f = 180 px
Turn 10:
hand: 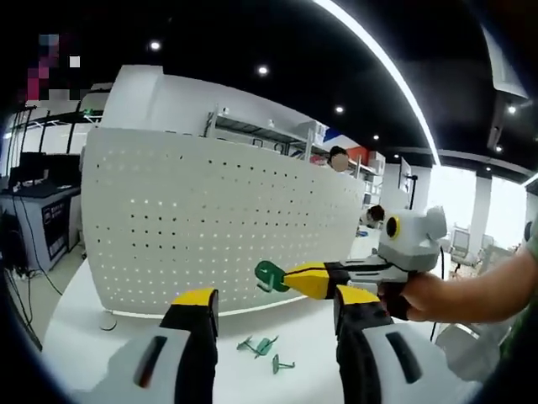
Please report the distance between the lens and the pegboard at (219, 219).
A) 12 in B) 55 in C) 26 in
A) 12 in
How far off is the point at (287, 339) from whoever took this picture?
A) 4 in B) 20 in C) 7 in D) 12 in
D) 12 in
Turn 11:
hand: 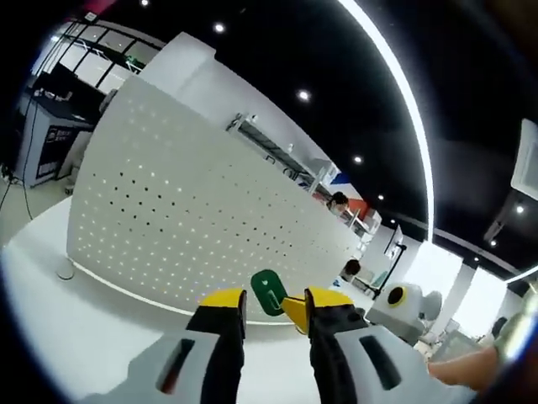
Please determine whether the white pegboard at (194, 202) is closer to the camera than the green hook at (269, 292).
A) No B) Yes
A) No
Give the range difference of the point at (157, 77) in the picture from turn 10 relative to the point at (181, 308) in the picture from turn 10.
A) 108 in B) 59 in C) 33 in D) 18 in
B) 59 in
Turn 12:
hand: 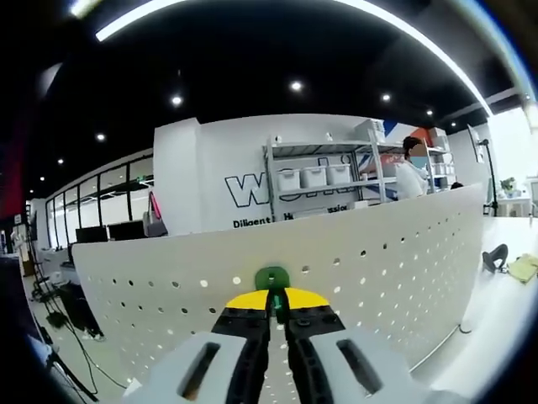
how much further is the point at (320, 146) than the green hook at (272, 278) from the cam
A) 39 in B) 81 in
B) 81 in
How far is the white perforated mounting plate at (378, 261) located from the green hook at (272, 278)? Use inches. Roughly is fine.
4 in.
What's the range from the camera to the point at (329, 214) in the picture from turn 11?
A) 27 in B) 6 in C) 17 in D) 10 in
C) 17 in
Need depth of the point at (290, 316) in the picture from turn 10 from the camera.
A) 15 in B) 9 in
A) 15 in
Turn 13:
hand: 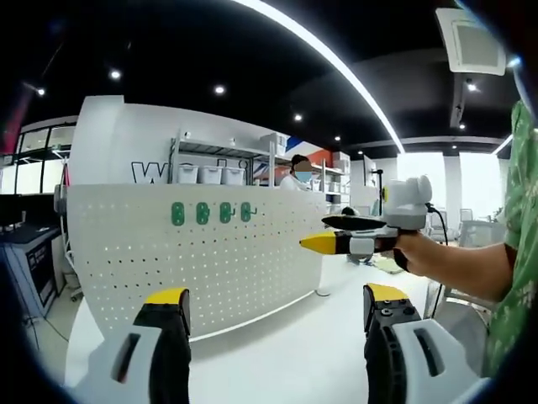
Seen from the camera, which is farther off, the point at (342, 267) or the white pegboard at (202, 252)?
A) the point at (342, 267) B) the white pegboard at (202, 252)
A) the point at (342, 267)
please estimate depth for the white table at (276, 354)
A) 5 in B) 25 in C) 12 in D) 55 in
C) 12 in
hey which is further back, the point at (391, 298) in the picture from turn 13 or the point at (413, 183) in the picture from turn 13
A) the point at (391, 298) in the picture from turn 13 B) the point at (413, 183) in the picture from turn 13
B) the point at (413, 183) in the picture from turn 13
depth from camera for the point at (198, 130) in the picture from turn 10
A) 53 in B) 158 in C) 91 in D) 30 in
C) 91 in
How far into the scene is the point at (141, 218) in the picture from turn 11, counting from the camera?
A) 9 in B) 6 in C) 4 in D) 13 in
A) 9 in
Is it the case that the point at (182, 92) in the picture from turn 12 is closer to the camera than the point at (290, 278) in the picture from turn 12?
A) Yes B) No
B) No
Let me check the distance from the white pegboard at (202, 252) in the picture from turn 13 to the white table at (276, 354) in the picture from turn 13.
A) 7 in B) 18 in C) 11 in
C) 11 in
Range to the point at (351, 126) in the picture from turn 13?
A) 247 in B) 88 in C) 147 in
C) 147 in
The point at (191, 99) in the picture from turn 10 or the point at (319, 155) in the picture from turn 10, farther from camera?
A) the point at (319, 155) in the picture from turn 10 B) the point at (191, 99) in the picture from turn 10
A) the point at (319, 155) in the picture from turn 10
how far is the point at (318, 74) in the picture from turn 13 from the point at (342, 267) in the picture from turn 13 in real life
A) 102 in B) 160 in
A) 102 in
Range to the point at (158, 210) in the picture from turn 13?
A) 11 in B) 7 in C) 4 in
A) 11 in
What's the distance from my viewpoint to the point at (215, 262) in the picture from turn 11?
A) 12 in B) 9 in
A) 12 in
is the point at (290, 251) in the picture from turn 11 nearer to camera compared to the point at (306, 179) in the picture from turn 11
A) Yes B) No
A) Yes
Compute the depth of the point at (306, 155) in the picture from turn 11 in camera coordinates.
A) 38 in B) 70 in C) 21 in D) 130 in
D) 130 in
